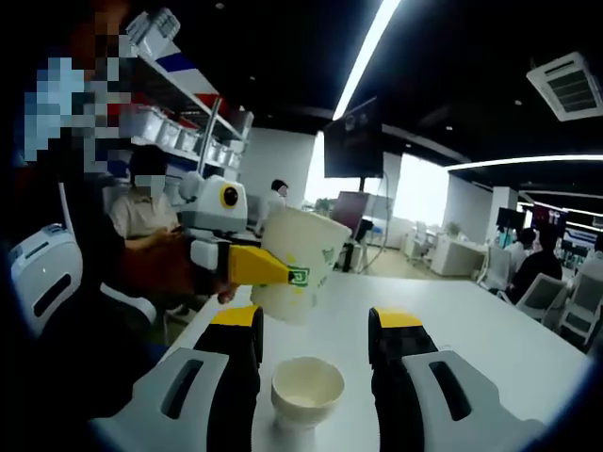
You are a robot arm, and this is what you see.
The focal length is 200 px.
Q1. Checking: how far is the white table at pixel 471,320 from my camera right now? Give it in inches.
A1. 17.8 in

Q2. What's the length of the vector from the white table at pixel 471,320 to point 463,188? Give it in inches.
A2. 247.0 in

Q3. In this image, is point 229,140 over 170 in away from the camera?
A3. no

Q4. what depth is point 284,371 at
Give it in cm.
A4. 15.6 cm

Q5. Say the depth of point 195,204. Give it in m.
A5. 0.196 m

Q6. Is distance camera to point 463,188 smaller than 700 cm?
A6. yes

